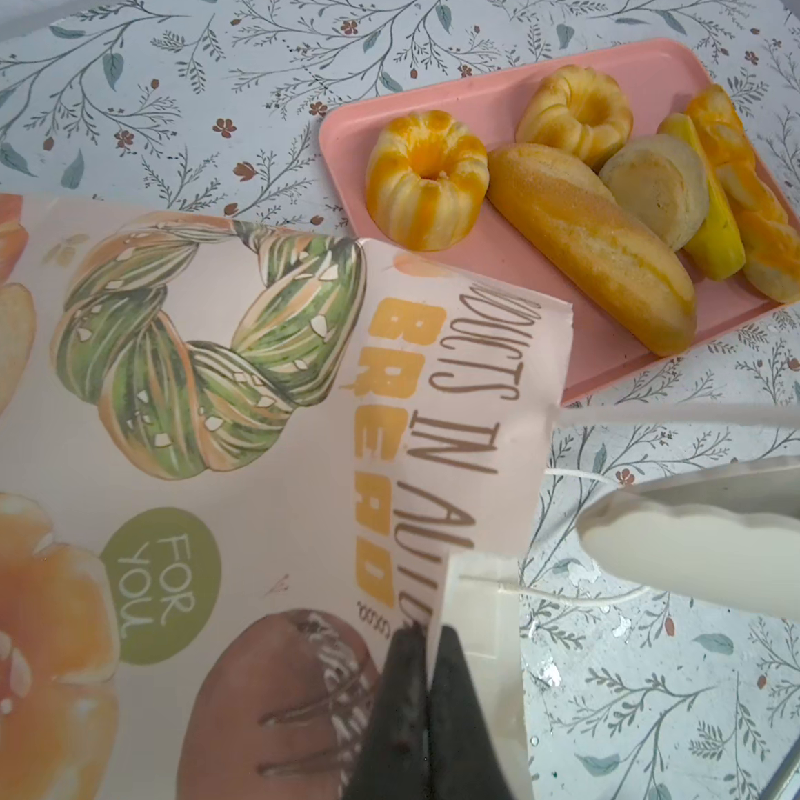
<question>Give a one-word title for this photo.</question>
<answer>Bakery</answer>
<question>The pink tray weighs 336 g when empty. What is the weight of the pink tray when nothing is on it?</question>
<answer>336 g</answer>
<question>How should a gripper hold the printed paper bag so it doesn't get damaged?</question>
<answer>Gently, without tearing it</answer>
<question>How long is the long loaf seen at 590,243 please?</question>
<answer>0.192 meters</answer>
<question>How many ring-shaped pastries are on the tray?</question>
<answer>Two</answer>
